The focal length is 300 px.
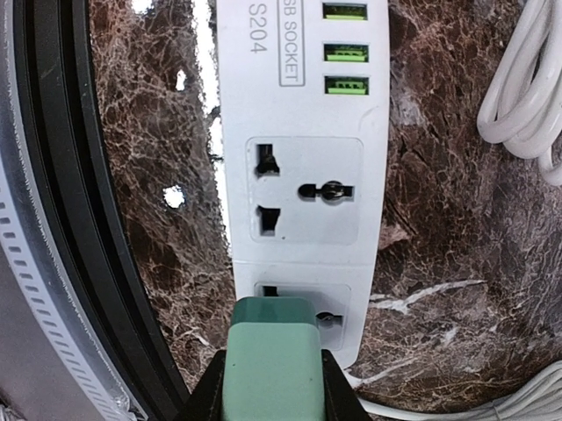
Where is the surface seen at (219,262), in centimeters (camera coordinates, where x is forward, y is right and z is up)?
(13.8, -2.5, -2.4)

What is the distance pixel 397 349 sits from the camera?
0.147 meters

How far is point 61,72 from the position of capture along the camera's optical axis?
11.1 cm

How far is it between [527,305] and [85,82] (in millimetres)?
265

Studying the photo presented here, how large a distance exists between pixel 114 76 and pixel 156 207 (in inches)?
2.49

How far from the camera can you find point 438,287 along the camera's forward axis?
0.425ft

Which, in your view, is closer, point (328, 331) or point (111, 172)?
point (328, 331)

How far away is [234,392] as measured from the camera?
0.219ft

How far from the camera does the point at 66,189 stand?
0.134m

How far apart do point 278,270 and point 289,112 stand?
2.02 inches

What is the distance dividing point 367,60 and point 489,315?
0.498ft

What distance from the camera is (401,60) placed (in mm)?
96

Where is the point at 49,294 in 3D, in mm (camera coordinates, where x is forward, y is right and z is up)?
(166, -157, -58)

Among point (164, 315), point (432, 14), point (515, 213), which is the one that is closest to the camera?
point (432, 14)

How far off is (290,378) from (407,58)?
0.114 meters

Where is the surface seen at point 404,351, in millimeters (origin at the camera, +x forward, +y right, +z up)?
(147, 75, -79)

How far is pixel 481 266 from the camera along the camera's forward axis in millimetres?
122

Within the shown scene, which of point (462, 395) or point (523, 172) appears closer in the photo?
point (523, 172)

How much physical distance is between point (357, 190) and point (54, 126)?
146 millimetres

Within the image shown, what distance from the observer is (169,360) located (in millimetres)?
173

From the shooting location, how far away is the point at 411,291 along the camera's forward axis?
0.434 feet

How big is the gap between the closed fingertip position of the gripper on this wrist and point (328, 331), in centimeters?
2.6

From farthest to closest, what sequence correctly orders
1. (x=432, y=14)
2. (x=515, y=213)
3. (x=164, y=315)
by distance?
(x=164, y=315) > (x=515, y=213) > (x=432, y=14)

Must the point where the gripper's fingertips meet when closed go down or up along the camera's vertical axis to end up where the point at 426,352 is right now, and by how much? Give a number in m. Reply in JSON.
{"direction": "down", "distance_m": 0.030}

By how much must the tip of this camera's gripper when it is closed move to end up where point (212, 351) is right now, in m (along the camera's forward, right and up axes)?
(0.070, -0.036, -0.031)

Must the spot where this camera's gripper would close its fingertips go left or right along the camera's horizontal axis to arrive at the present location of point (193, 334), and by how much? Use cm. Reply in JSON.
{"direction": "left", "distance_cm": 4.6}
